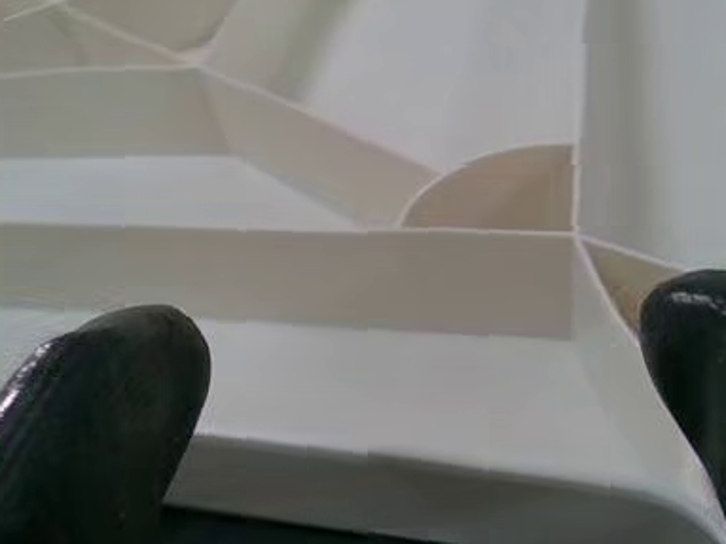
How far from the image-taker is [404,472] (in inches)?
4.82

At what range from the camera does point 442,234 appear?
148mm

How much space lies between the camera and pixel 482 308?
14.8 cm

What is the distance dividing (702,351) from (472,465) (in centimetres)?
4.5

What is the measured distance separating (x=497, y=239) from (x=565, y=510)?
0.167 ft

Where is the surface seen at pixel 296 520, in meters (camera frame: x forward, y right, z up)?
(0.134, -0.011, -0.042)

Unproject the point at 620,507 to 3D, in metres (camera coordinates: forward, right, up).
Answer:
(0.109, 0.036, -0.033)

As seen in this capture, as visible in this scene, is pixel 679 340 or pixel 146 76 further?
pixel 146 76

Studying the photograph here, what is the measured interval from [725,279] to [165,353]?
2.56 inches

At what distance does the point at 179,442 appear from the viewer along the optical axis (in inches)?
3.79

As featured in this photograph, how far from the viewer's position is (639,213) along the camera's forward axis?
165 millimetres

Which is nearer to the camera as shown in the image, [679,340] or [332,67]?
[679,340]

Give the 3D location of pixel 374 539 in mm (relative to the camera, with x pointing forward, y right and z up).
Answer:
(134, 2, -46)

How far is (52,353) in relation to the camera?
77 mm

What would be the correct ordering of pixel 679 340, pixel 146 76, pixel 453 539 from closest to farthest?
pixel 679 340 → pixel 453 539 → pixel 146 76

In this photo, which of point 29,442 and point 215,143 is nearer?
point 29,442

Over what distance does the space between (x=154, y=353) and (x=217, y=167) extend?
0.136 meters

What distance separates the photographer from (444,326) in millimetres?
152

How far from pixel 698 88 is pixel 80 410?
0.581ft

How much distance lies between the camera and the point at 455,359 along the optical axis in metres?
0.146

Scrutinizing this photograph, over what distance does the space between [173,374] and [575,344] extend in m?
0.077

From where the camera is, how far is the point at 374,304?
0.154 meters

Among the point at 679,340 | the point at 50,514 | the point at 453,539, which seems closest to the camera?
the point at 50,514
